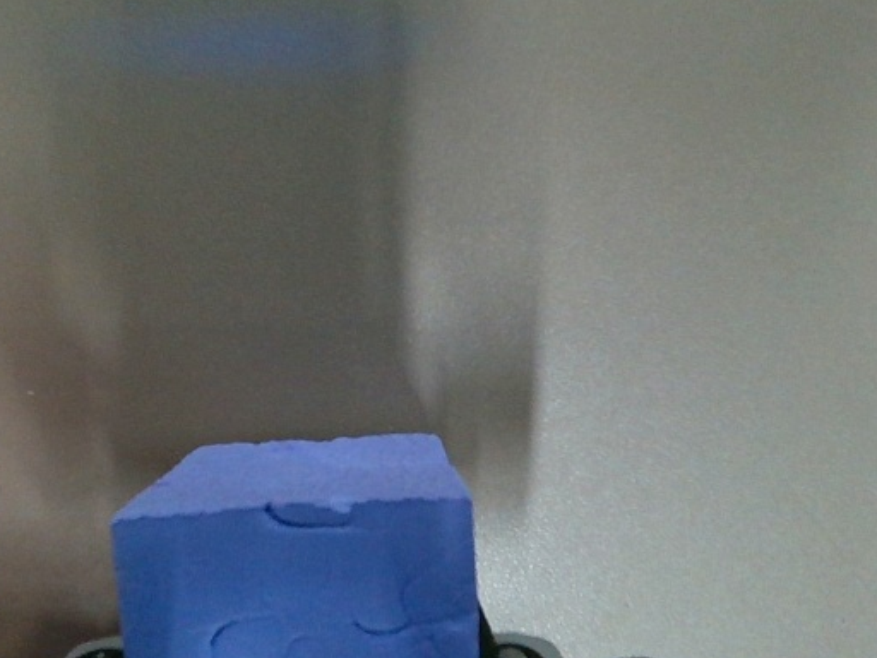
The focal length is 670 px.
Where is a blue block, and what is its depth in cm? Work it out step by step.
Pixel: (297, 574)
Opposite edges: (123, 613), (475, 592)
Apparent size = √((475 − 123)² + (613 − 592)²) = 353 px
True size ≈ 5.7 cm
Distance from the camera = focal length × true size ÷ apparent size = 670 × 5.7 ÷ 353 = 10.8 cm
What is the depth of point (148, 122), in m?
0.162
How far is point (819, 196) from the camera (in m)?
0.162
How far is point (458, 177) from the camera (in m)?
0.163
